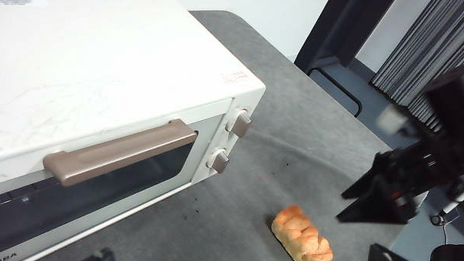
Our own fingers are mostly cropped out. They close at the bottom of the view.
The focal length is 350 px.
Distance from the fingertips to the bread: 42.0 cm.
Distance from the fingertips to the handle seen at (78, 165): 19.3 cm.
